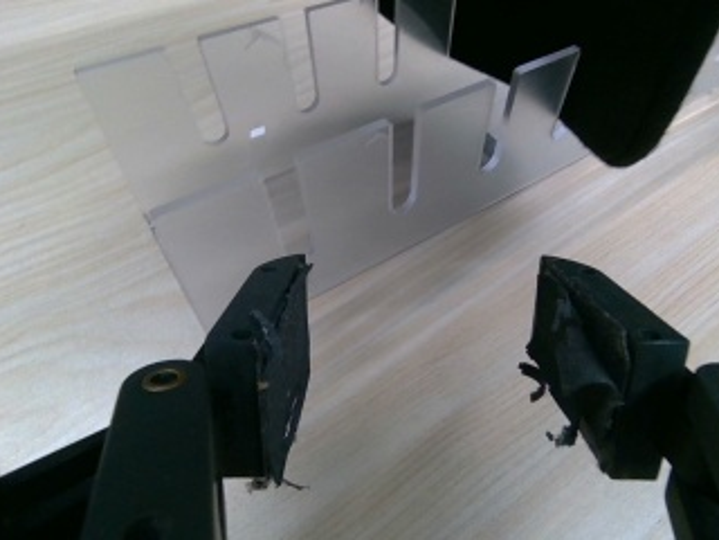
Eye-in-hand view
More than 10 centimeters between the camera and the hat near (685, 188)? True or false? hat not found
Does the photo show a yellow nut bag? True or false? false
Where in the image can you see a rack? (356, 169)
